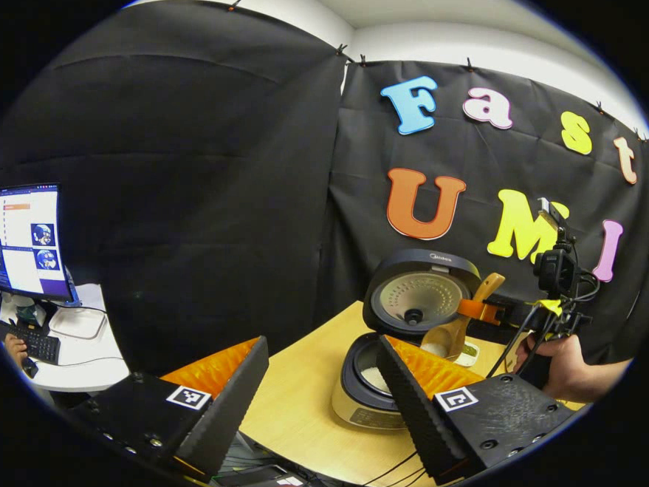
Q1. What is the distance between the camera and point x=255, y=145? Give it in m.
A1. About 0.699 m.

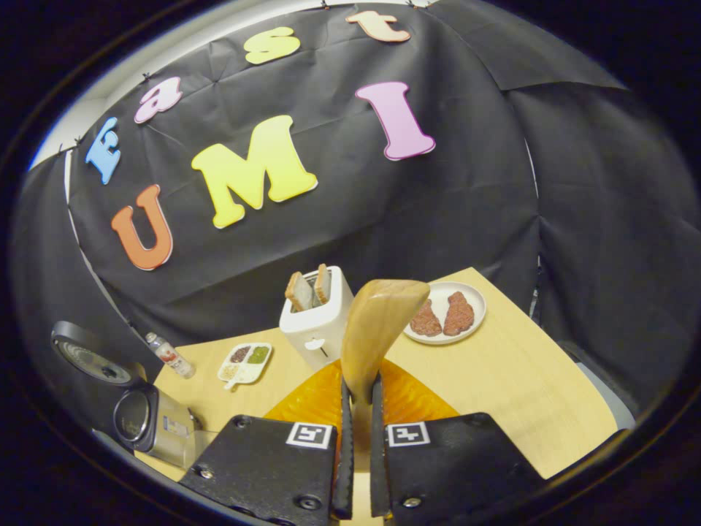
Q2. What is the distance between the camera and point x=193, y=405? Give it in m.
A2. About 0.409 m.

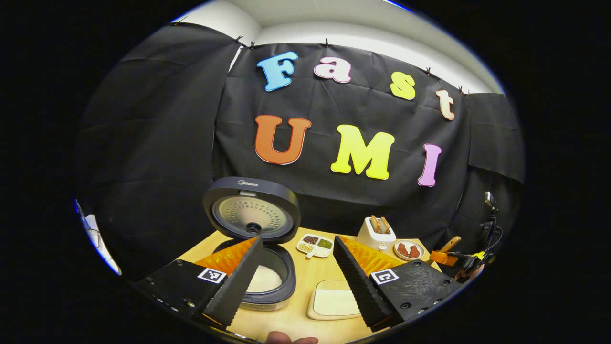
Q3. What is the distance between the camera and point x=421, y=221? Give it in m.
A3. About 0.689 m.

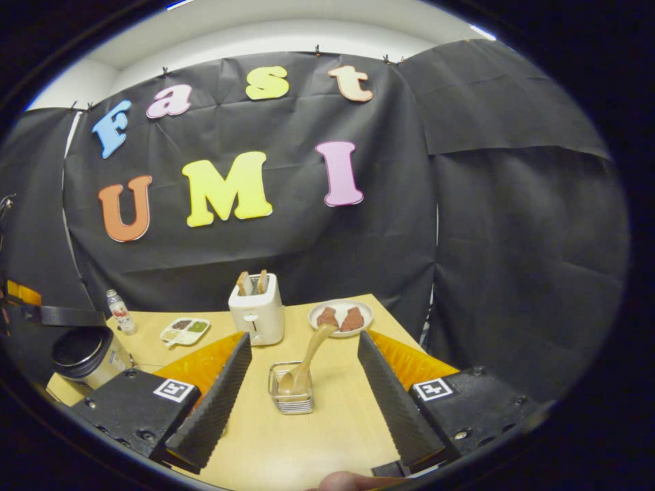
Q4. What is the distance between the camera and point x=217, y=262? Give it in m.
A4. About 0.816 m.

